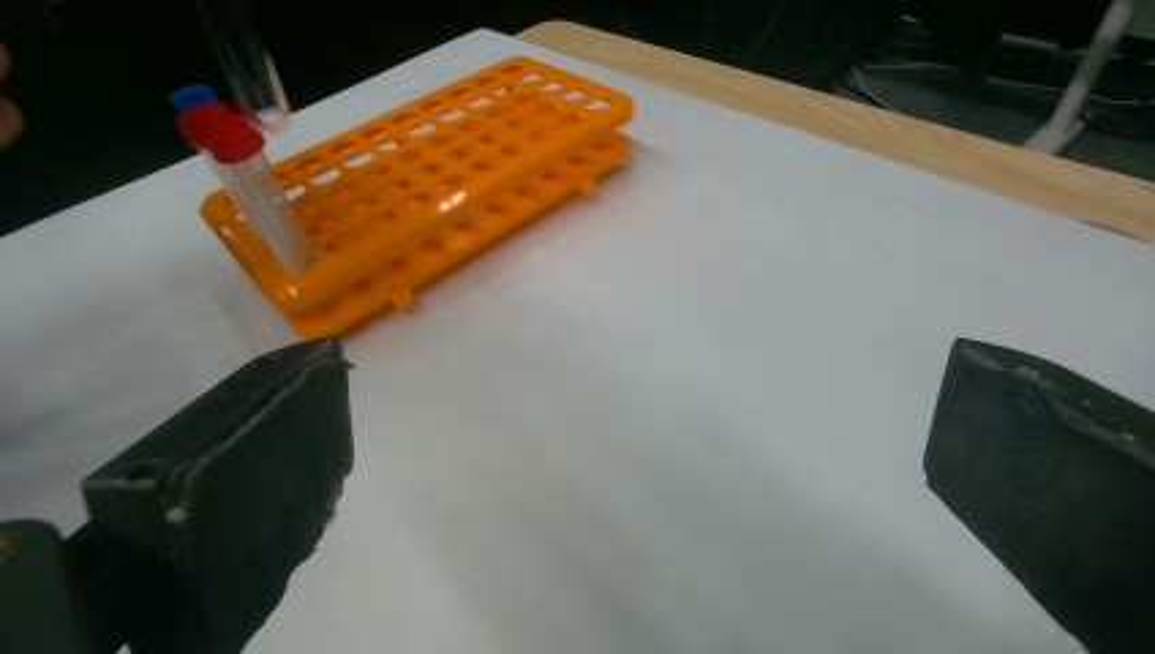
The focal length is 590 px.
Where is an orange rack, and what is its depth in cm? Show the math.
Position in the image: (409, 192)
Edge pixels: (253, 278), (631, 102)
Span in the image = sqrt((631 - 253)**2 + (278 - 102)**2) = 417 px
True span ~ 23.8 cm
Depth = focal length * true span / span in the image = 590 * 23.8 / 417 = 33.7 cm
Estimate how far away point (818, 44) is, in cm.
155.4
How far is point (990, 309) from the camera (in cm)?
28.7
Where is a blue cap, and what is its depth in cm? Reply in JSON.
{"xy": [189, 96], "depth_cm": 26.0}
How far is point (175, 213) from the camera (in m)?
0.420
